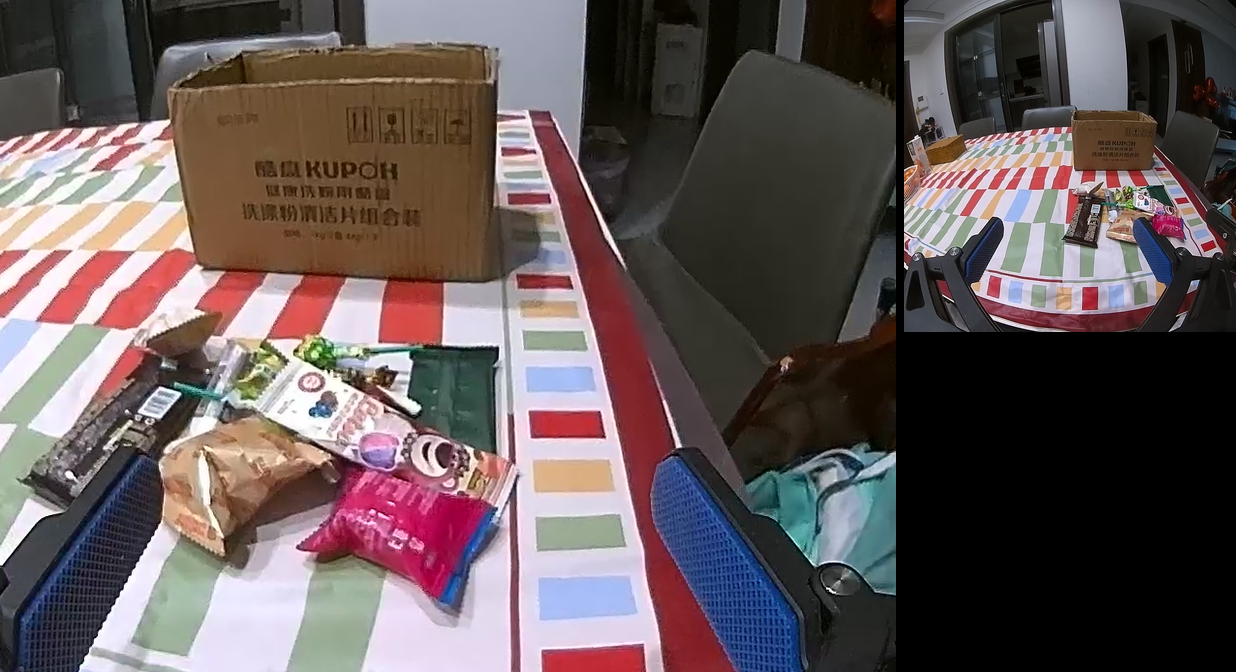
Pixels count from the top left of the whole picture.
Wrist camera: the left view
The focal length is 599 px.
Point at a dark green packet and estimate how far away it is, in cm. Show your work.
Position in the image: (453, 386)
Edge pixels: (407, 397), (498, 399)
Size in pixels = sqrt((498 - 407)^2 + (399 - 397)^2) = 91 px
Actual size ≈ 4.8 cm
Distance = focal length * actual size / size in pixels = 599 * 4.8 / 91 = 31.6 cm
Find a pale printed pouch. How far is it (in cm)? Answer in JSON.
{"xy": [389, 425], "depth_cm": 27.8}
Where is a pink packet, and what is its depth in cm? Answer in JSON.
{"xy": [409, 529], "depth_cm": 22.3}
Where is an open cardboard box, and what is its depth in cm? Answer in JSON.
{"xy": [341, 196], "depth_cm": 41.0}
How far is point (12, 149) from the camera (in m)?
0.870
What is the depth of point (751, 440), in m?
0.474
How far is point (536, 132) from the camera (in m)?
0.753
